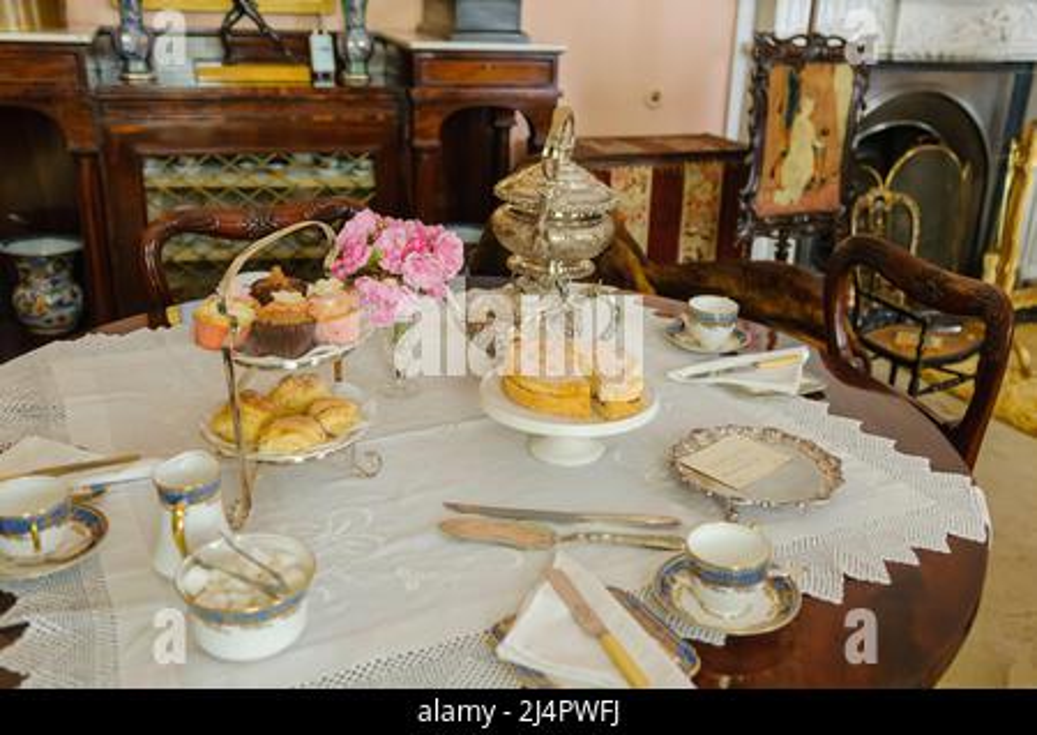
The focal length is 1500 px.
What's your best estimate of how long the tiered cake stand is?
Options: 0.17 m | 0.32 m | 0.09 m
0.32 m
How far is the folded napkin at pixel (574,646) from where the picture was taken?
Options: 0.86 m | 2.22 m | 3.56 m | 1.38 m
1.38 m
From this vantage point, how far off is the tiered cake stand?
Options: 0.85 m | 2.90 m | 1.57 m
1.57 m
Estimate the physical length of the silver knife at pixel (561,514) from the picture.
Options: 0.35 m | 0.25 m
0.25 m
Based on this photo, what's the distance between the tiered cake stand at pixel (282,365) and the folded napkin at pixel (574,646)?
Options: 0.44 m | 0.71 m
0.44 m
